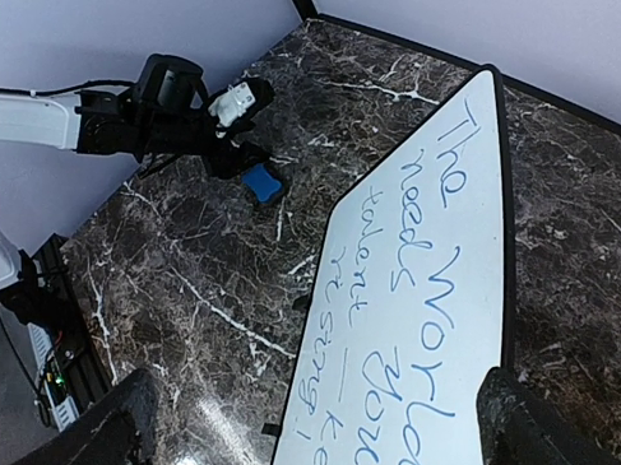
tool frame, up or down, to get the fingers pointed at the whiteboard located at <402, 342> Down
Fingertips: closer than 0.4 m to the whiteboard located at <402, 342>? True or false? True
